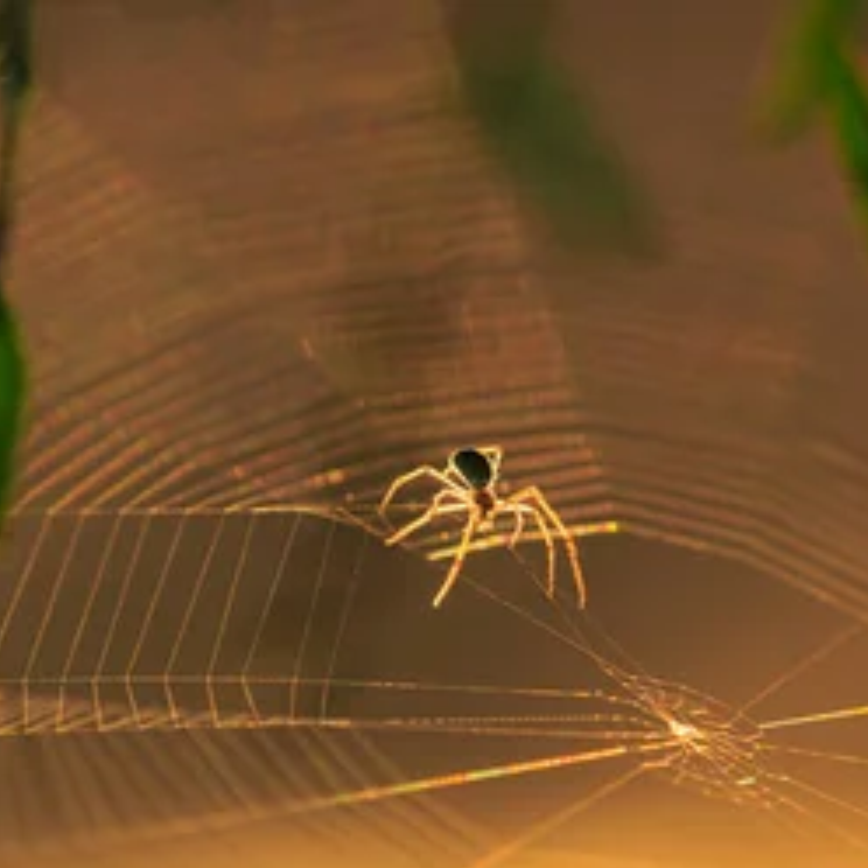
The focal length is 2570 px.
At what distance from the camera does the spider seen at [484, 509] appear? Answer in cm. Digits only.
23.6
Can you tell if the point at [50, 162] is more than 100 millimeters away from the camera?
yes
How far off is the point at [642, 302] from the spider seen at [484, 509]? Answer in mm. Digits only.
24
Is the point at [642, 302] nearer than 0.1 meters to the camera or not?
no
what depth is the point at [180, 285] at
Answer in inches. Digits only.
9.4
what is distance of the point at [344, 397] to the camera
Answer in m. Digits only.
0.238
